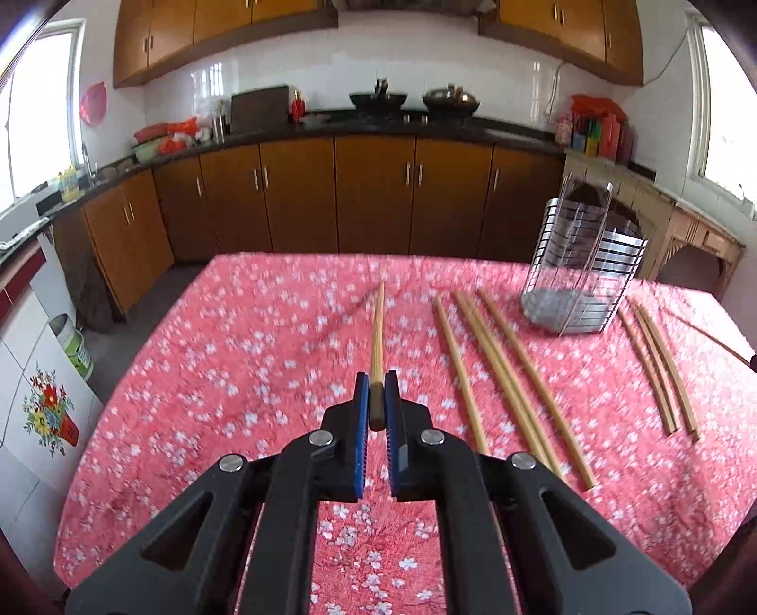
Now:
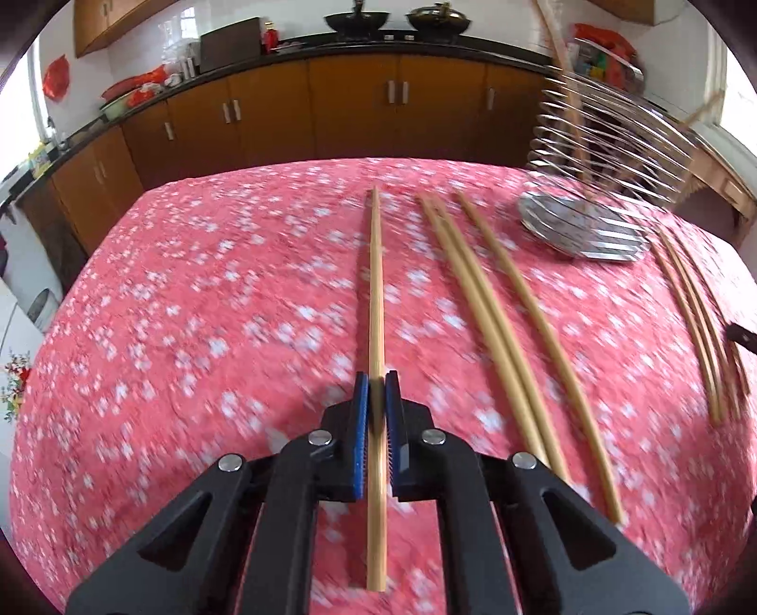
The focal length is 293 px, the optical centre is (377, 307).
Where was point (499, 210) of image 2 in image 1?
[508, 302]
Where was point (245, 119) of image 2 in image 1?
[273, 188]
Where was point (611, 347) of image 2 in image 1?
[581, 388]
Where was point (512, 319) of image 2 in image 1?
[516, 373]
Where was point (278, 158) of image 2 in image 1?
[305, 234]
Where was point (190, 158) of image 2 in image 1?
[218, 218]
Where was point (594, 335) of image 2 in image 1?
[570, 381]
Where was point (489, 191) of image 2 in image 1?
[501, 287]
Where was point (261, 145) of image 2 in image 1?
[286, 215]
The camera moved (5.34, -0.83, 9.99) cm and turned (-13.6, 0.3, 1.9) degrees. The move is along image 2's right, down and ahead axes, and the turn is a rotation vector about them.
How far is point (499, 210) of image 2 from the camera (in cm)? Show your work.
Match in image 1: (508, 302)
Lens distortion: too large to triangulate
Estimated depth: about 21.8 cm
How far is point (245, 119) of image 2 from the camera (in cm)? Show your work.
Match in image 1: (273, 188)
Lens distortion: too large to triangulate
Estimated depth: about 102.7 cm
